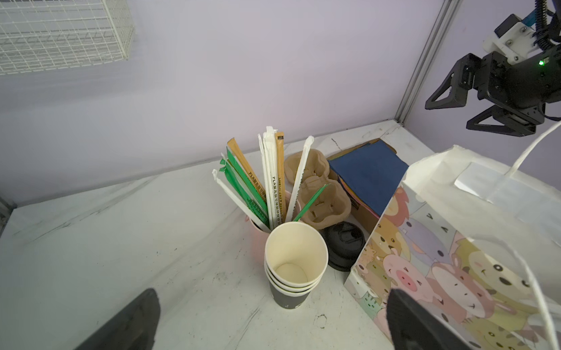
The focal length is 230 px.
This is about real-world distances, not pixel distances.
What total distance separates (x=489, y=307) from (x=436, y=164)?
15.4 cm

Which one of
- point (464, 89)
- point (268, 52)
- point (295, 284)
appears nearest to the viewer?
point (295, 284)

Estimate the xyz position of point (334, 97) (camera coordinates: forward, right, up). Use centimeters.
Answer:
(70.4, 16.7, 22.5)

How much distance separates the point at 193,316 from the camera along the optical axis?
1.247ft

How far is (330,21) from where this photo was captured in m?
0.548

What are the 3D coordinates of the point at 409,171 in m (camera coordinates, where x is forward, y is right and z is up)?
(0.257, 0.144, 0.004)

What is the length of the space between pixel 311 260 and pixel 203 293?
20.6 centimetres

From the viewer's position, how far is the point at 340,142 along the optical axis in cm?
73.3

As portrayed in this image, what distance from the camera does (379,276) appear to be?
33.2 centimetres

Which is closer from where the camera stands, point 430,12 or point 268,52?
point 268,52

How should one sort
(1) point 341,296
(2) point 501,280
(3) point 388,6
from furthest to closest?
1. (3) point 388,6
2. (1) point 341,296
3. (2) point 501,280

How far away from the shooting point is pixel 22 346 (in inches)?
13.38

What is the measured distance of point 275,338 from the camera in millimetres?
365

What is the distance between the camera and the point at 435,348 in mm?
71

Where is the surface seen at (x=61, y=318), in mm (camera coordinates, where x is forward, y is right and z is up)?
(368, -363, -222)

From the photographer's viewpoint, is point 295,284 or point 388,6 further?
point 388,6

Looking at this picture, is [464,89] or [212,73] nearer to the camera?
[464,89]

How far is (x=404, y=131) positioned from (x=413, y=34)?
10.78 inches

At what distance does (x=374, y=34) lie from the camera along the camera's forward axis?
620 millimetres

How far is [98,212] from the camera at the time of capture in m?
0.507

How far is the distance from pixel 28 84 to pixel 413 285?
0.703m

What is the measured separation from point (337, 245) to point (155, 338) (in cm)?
33.8

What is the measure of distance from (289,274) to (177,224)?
0.270 meters
